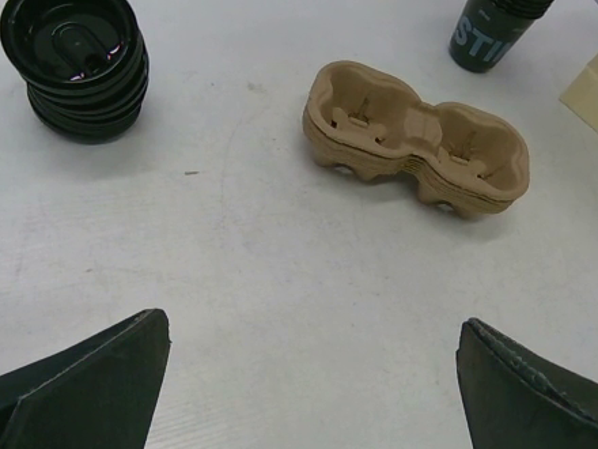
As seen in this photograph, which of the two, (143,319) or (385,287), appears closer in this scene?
(143,319)

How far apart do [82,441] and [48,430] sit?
0.52 inches

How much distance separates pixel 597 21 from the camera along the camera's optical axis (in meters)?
0.82

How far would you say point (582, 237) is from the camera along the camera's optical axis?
557 mm

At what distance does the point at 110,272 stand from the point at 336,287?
18.0 cm

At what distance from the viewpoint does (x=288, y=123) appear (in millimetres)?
541

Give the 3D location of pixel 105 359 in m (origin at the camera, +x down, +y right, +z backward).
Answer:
(0.028, -0.040, -0.110)

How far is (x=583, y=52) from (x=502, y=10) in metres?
0.27

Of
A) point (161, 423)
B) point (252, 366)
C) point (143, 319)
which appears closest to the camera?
point (143, 319)

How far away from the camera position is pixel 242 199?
1.569 ft

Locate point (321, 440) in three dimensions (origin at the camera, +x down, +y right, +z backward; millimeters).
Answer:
(158, 16, -380)

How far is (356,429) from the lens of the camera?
15.33 inches

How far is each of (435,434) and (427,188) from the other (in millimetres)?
215

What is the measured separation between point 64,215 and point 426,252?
1.021 ft

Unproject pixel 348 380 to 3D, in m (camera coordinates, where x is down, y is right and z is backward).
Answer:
(0.122, 0.039, -0.410)

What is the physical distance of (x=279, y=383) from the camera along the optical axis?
1.298 ft

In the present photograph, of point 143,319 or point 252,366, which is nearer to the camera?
point 143,319

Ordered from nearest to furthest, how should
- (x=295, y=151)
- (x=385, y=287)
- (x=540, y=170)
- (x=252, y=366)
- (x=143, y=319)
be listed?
(x=143, y=319)
(x=252, y=366)
(x=385, y=287)
(x=295, y=151)
(x=540, y=170)

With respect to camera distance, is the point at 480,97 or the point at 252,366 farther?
the point at 480,97

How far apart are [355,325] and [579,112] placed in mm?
451

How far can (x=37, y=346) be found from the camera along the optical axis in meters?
0.37

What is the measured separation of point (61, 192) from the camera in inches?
17.29

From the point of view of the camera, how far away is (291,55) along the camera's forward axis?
1.957 feet
